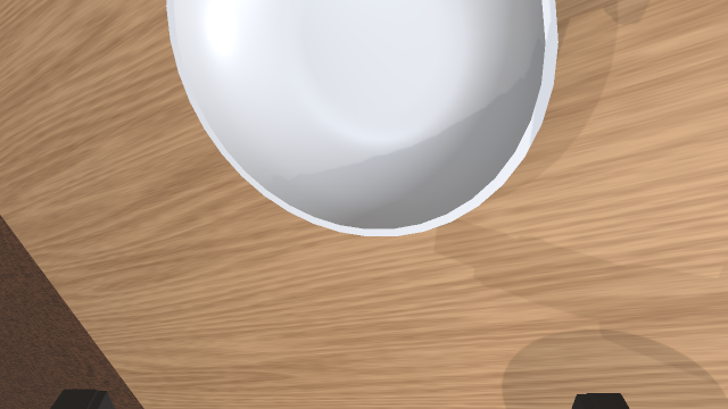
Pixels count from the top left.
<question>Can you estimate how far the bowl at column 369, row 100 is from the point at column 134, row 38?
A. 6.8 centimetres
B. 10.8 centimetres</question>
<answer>B</answer>
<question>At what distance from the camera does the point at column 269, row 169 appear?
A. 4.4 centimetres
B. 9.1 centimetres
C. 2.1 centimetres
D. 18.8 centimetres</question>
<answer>D</answer>
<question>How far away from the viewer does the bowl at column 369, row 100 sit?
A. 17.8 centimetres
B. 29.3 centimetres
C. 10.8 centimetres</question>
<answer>A</answer>
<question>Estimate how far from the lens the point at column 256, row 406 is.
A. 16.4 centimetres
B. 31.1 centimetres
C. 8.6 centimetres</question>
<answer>B</answer>
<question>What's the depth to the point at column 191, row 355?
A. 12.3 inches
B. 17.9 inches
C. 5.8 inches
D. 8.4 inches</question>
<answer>A</answer>
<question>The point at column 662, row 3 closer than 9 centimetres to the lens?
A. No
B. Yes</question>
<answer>A</answer>
